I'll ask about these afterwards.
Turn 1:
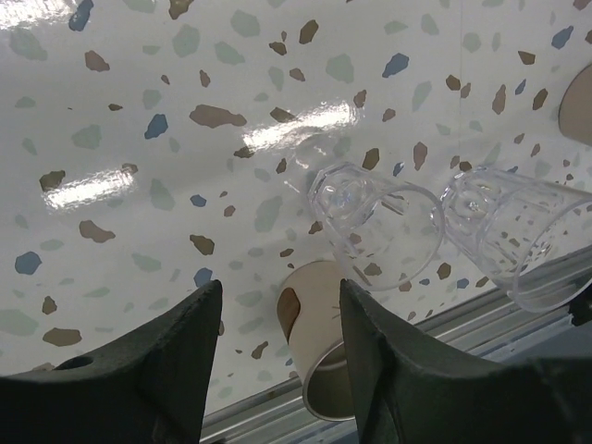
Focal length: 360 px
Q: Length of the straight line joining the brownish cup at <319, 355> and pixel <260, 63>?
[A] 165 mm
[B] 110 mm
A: A
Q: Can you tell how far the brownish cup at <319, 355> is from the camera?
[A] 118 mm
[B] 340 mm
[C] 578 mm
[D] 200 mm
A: D
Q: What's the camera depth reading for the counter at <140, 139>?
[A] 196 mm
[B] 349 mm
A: A
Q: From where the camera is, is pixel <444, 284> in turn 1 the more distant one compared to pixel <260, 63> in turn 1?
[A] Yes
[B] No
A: A
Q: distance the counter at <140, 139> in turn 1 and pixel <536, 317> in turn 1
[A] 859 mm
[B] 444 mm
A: B
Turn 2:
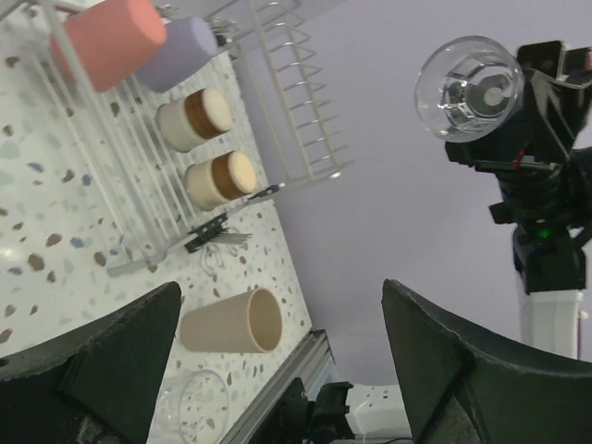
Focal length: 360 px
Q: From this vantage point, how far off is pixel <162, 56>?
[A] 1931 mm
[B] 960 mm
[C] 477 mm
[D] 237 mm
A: C
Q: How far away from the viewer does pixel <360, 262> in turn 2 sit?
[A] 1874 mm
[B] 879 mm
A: B
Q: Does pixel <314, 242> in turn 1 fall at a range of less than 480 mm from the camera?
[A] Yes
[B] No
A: A
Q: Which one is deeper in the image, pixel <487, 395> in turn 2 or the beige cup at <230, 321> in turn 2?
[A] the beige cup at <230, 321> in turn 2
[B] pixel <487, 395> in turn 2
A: A
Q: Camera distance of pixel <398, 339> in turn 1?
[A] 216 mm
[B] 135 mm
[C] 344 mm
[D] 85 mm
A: D
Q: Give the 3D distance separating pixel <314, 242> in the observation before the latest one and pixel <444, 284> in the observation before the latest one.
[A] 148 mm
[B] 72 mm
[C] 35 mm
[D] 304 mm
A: A
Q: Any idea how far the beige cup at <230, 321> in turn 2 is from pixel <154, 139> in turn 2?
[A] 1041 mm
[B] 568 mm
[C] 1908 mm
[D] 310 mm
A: D
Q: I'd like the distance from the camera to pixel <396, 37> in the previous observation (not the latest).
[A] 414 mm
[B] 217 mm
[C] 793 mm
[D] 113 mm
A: B
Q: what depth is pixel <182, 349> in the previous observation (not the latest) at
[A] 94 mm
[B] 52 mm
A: A
